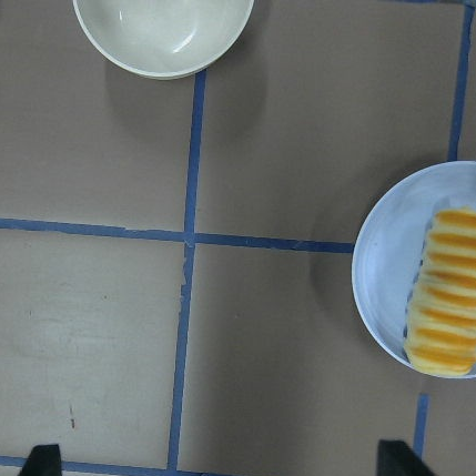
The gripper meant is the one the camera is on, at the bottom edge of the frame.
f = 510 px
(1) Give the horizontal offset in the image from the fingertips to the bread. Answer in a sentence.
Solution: For the fingers to line up with the bread, the hand should shift 22.3 cm to the right.
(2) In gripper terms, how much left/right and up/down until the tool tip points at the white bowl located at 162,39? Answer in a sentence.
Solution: The lateral and vertical move bringing the gripper in line with the white bowl located at 162,39 is 2.8 cm to the left and 23.1 cm up.
